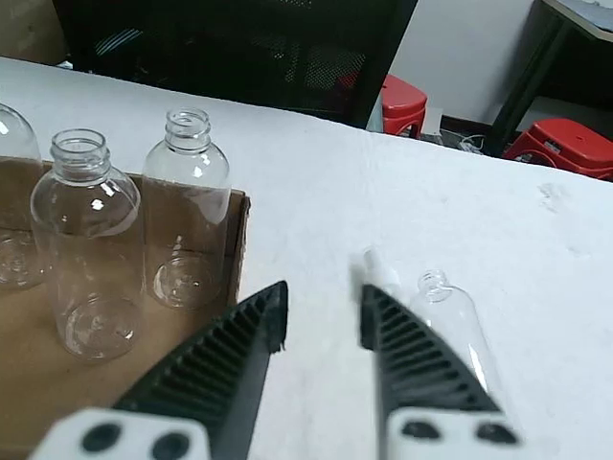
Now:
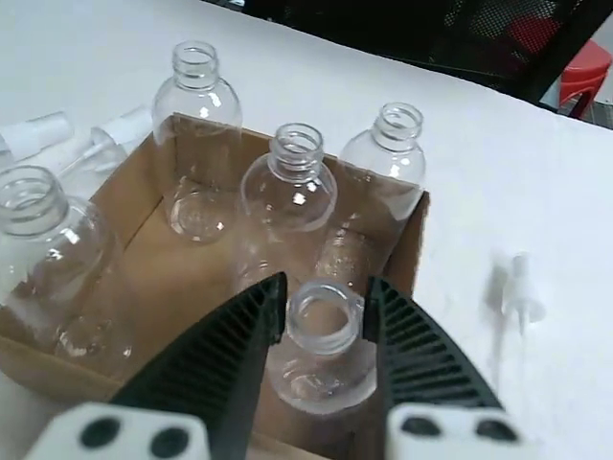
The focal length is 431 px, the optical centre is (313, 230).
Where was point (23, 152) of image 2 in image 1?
out of view
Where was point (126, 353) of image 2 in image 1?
out of view
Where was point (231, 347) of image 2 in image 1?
on the gripper
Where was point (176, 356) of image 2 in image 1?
on the gripper
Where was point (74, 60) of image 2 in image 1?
out of view
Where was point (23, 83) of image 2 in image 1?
out of view
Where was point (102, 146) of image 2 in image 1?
out of view
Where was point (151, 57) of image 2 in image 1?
out of view
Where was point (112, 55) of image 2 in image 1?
out of view
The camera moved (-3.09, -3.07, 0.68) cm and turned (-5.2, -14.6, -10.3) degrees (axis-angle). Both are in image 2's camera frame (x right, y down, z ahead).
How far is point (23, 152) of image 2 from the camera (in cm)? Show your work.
Match in image 1: out of view, so can't triangulate
Depth by eye ≈ 29.1 cm
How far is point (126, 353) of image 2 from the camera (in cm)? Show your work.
Match in image 1: out of view, so can't triangulate
Depth by eye ≈ 22.0 cm
